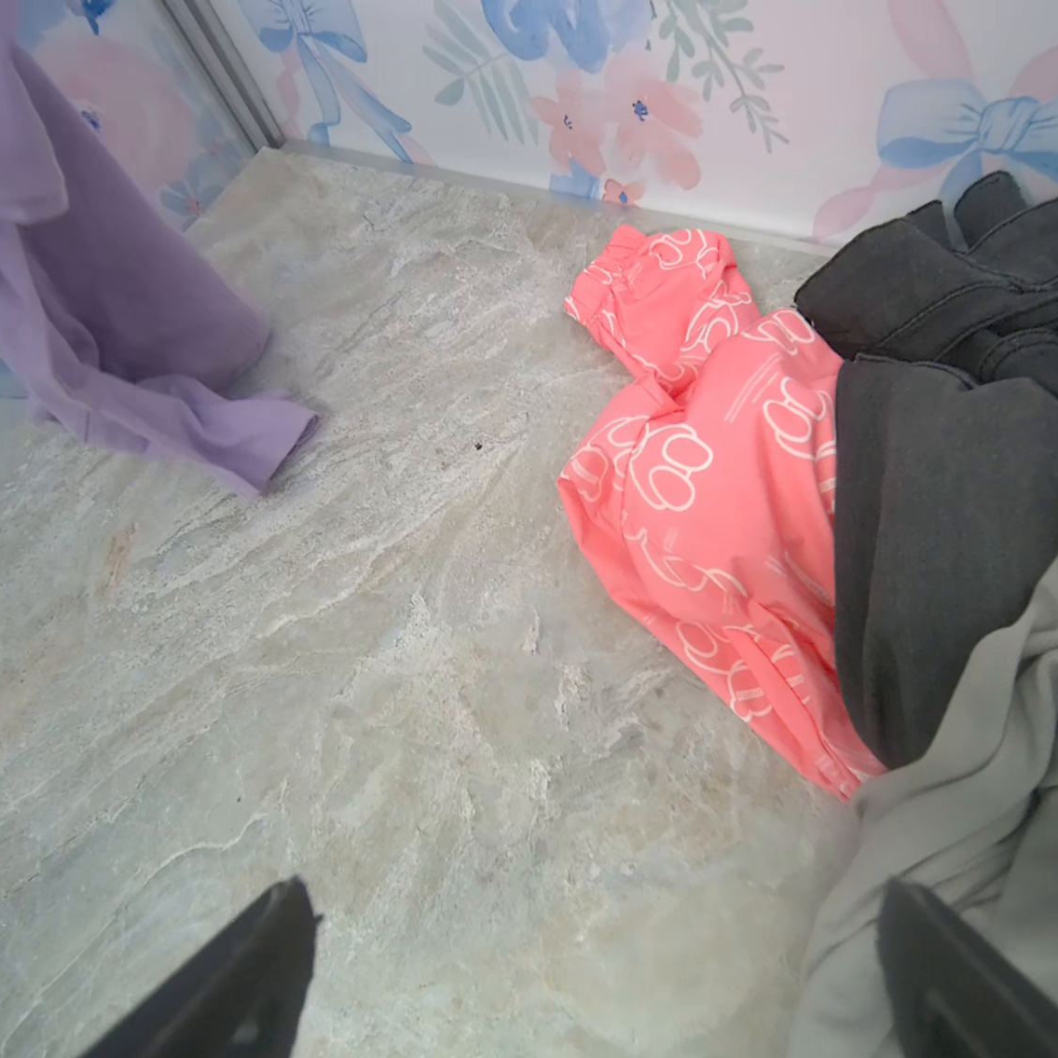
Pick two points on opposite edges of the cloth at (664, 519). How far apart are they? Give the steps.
Actual size: about 13.6 cm
Edges: (572, 529), (832, 503)
Apparent size = sqrt((832 - 572)^2 + (529 - 503)^2) = 261 px
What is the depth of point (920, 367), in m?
0.282
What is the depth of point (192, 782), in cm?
36.5
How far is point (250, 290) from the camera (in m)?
0.547
